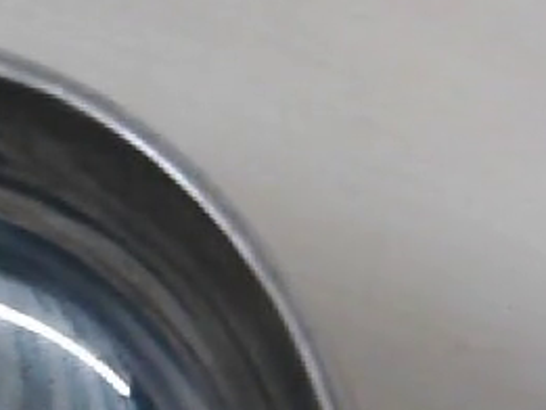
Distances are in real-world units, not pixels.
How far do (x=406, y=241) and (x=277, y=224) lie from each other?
24 mm

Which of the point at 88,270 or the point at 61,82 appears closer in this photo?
the point at 88,270

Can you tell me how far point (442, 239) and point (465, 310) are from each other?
0.014 meters

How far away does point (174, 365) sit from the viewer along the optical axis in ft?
0.501

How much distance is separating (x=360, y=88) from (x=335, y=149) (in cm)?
1.3

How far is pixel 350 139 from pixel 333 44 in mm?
18

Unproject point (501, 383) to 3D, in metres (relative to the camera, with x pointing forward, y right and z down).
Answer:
(0.181, 0.041, 0.032)

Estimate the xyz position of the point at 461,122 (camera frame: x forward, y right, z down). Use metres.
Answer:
(0.190, 0.035, -0.015)

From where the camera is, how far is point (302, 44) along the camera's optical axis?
0.196 metres

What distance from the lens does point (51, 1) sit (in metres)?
0.204

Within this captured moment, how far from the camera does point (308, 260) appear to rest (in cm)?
18.9

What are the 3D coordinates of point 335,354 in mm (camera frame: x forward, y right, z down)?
(185, 11, 27)

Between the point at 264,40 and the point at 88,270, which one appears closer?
the point at 88,270

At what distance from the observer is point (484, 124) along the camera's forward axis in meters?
0.189

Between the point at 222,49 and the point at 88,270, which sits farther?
the point at 222,49

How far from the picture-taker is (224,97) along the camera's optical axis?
0.196 metres

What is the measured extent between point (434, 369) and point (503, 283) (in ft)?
0.066

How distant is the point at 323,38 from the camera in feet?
0.643

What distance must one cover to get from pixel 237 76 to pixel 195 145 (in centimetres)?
1.5

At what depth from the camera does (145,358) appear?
0.501 ft

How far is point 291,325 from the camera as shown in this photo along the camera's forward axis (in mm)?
183
